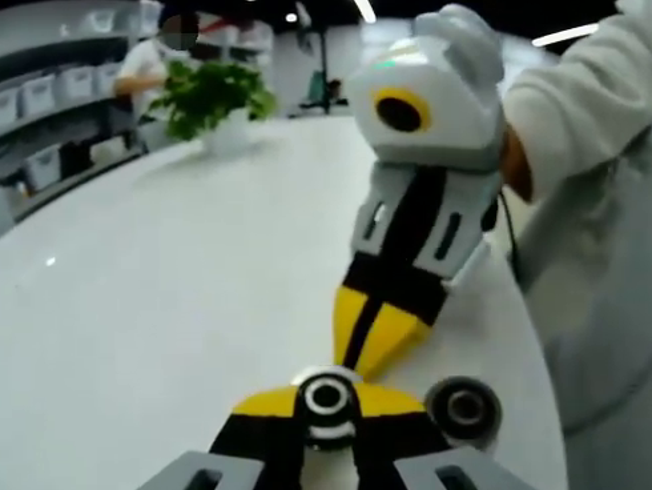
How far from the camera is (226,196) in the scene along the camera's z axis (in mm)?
424

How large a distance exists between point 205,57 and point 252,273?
3.719m

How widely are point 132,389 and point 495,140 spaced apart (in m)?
0.247

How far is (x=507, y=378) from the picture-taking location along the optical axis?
0.132 meters

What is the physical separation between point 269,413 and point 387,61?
0.148 m

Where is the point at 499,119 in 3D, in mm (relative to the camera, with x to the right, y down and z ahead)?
(87, -64, 112)

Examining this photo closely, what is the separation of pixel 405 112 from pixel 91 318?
284mm

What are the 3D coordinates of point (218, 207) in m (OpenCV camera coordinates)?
(-0.155, -0.056, 0.386)

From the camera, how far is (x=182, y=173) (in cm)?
60.5

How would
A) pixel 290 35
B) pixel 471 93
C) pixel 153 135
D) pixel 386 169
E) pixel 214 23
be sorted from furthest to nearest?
pixel 290 35
pixel 214 23
pixel 153 135
pixel 386 169
pixel 471 93

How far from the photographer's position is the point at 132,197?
18.96 inches

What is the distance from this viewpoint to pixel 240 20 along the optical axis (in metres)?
2.987

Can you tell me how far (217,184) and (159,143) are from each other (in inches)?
36.63

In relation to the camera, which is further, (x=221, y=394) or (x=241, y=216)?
(x=241, y=216)

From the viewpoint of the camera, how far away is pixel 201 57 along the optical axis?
8.833ft

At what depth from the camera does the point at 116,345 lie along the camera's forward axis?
0.160 metres

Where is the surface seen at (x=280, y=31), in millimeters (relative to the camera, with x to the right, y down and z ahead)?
(-738, -3582, 3690)

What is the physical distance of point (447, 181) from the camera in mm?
141

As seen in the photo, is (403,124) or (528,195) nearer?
(403,124)

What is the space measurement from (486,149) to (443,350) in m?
0.121

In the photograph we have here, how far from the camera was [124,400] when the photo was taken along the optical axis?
122mm

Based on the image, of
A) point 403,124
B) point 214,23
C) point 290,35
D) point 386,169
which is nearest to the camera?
point 403,124

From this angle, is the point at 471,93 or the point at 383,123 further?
the point at 383,123
